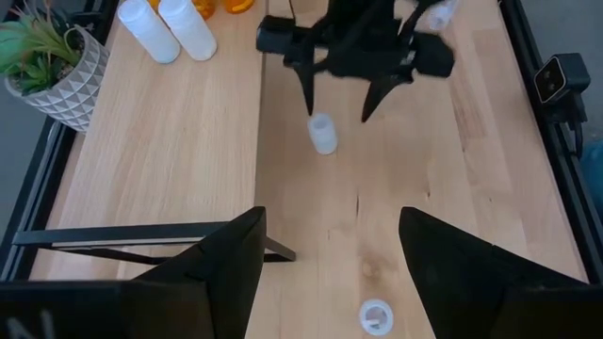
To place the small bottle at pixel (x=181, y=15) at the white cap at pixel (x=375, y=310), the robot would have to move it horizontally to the right in the image.
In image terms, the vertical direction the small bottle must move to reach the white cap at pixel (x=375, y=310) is down.
